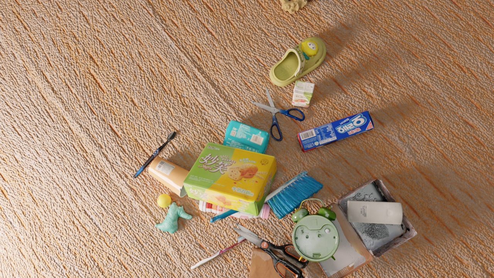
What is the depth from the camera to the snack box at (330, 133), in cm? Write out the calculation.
Opposite edges: (299, 143), (371, 118)
Real size across the view ~ 21.8 cm
Size in pixels = sqrt((371 - 299)**2 + (143 - 118)**2) = 76 px
Focal length ~ 350 px
Distance from the camera = focal length * real size / size in pixels = 350 * 21.8 / 76 = 100.4 cm
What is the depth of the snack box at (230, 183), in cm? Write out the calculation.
Opposite edges: (191, 167), (270, 187)
Real size across the view ~ 21.9 cm
Size in pixels = sqrt((270 - 191)**2 + (187 - 167)**2) = 81 px
Distance from the camera = focal length * real size / size in pixels = 350 * 21.9 / 81 = 94.6 cm
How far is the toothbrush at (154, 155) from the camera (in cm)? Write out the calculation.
Opposite edges: (175, 131), (135, 177)
Real size across the view ~ 18.5 cm
Size in pixels = sqrt((175 - 135)**2 + (177 - 131)**2) = 61 px
Distance from the camera = focal length * real size / size in pixels = 350 * 18.5 / 61 = 106.1 cm
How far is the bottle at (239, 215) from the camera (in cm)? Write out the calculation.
Opposite edges: (199, 209), (270, 212)
Real size across the view ~ 20.1 cm
Size in pixels = sqrt((270 - 199)**2 + (212 - 209)**2) = 71 px
Distance from the camera = focal length * real size / size in pixels = 350 * 20.1 / 71 = 99.1 cm
